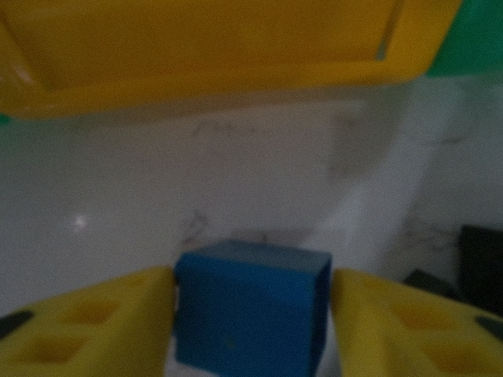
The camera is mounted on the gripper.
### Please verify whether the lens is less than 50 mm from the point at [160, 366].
no

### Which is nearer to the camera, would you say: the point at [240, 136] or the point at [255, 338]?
point at [255, 338]

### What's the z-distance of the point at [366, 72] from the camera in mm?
87

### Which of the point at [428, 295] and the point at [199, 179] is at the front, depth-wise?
point at [428, 295]

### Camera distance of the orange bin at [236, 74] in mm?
83

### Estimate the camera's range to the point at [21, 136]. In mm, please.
112

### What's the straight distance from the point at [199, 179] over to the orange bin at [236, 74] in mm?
46

